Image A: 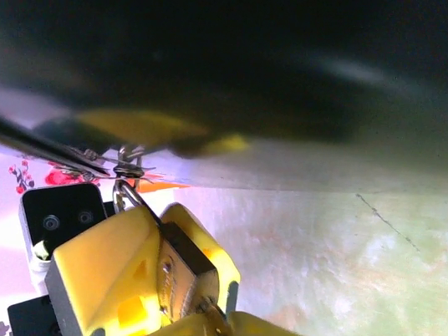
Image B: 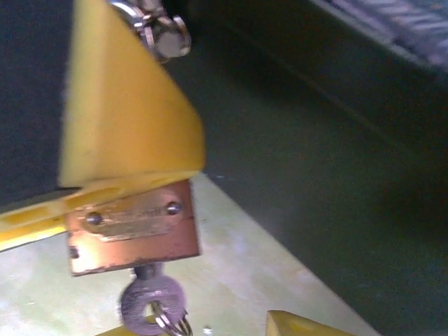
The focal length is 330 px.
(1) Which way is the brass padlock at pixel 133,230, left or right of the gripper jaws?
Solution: left
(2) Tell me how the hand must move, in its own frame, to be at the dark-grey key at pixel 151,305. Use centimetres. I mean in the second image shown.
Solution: left 1.6 centimeters / up 1.7 centimeters / back 0.9 centimeters
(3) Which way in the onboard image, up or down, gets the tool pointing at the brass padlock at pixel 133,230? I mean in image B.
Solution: up
